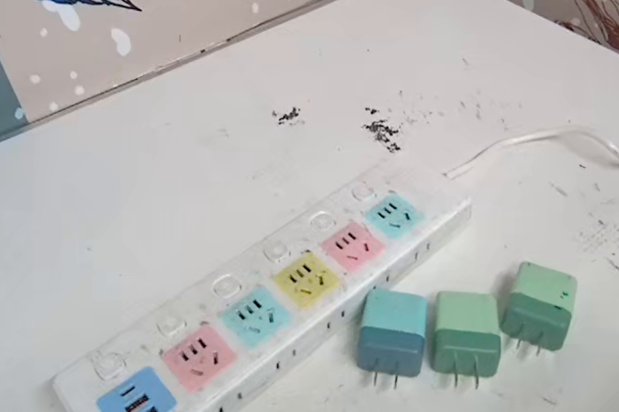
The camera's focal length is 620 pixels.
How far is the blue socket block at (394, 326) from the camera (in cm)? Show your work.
Real size ≈ 4.9 cm
Endpoints: (386, 373), (401, 293)
Size in the image = √((401 − 386)² + (373 − 293)²) = 81 px
Distance from the camera = focal length × real size / size in the image = 620 × 4.9 / 81 = 37.5 cm
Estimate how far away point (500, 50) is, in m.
0.668
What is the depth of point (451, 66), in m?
0.649
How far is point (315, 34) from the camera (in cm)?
69.3
